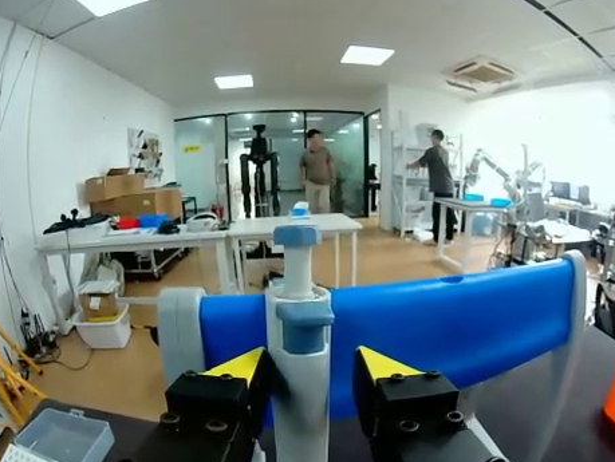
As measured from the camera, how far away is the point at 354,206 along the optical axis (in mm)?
5971

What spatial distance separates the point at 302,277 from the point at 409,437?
6.3cm

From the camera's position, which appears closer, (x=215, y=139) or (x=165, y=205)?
(x=165, y=205)

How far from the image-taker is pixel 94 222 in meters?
1.56

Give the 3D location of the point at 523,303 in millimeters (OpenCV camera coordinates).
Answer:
(137, 44, 139)

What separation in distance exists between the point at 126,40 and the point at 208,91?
2.51 meters

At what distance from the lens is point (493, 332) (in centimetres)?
13.5

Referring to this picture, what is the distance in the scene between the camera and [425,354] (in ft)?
0.42

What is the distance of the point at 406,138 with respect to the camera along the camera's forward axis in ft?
14.28

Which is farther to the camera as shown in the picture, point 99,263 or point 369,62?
point 369,62

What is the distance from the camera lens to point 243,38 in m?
2.59

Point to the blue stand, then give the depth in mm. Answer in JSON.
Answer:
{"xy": [456, 326], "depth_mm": 132}

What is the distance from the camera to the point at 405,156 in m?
4.26

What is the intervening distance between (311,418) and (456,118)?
5429 millimetres

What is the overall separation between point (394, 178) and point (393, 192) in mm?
227

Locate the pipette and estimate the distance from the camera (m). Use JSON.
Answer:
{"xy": [302, 418], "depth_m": 0.089}

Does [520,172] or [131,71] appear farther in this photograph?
[131,71]

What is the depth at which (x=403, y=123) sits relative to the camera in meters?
4.32

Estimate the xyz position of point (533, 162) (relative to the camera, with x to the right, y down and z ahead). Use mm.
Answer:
(2640, -841, 2487)
